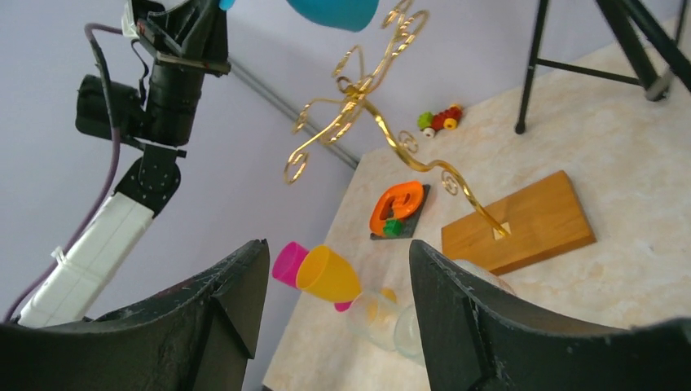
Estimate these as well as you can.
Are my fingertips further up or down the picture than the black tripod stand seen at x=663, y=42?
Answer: The fingertips are further down in the picture.
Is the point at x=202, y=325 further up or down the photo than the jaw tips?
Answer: In the photo, the point at x=202, y=325 appears further down.
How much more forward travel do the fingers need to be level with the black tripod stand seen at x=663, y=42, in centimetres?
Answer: About 23.6 centimetres along the axis.
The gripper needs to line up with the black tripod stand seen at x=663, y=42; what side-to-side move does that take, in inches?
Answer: Around 11.7 inches to the right.
